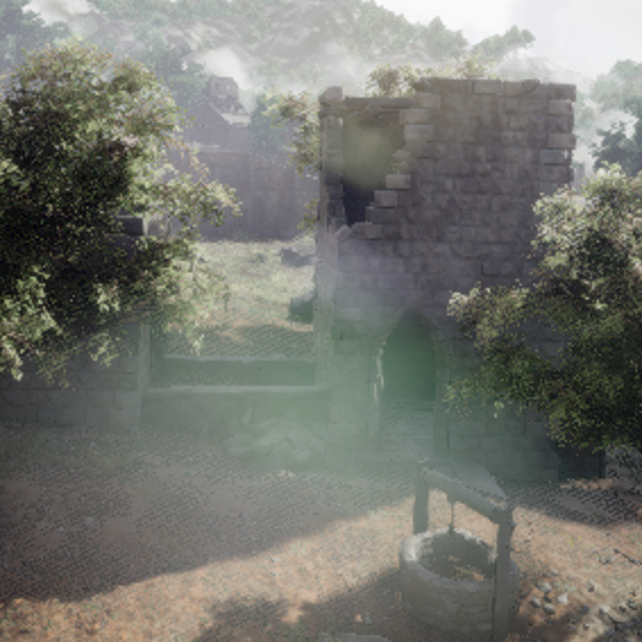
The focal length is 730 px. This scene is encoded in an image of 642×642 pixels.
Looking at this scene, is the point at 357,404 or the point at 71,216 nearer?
the point at 71,216

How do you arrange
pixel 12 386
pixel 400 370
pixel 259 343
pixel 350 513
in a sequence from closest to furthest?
1. pixel 350 513
2. pixel 12 386
3. pixel 400 370
4. pixel 259 343

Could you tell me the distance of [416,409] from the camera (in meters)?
23.4

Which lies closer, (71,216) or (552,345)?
(71,216)

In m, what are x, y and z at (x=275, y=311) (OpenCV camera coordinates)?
(-2.07, -0.65, 34.62)

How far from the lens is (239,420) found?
1944 centimetres

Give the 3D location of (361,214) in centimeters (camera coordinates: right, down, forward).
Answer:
(136, -358, 2341)

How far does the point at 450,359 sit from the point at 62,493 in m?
9.41

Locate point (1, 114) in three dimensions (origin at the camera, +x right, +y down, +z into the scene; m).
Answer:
(-5.42, -3.56, 12.15)

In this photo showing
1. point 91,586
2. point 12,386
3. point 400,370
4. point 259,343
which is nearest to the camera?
point 91,586

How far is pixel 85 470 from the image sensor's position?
1571cm

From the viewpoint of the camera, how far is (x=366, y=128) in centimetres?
2283

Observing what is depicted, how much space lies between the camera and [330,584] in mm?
13278

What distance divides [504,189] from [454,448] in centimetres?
677

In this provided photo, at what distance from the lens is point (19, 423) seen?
58.6 feet

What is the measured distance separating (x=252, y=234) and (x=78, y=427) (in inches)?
1336

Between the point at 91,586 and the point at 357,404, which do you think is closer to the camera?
the point at 91,586

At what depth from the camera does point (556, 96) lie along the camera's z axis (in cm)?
1765

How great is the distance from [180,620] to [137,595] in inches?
33.2

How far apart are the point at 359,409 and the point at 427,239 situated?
15.2 ft

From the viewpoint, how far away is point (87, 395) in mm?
18185

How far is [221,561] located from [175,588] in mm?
1094

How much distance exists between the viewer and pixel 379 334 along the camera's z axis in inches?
727
